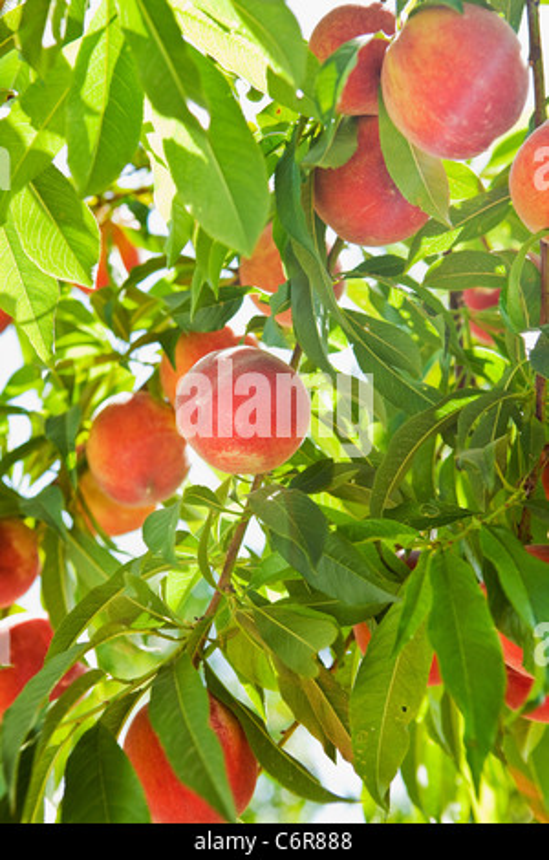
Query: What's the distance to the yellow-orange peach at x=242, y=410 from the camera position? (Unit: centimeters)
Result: about 98.7cm
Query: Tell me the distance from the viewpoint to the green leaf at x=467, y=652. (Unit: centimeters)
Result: about 87.9cm
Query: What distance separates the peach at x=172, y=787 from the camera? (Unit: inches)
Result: about 37.1in
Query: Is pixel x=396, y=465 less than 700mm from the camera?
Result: no
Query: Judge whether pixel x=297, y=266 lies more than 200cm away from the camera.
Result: no
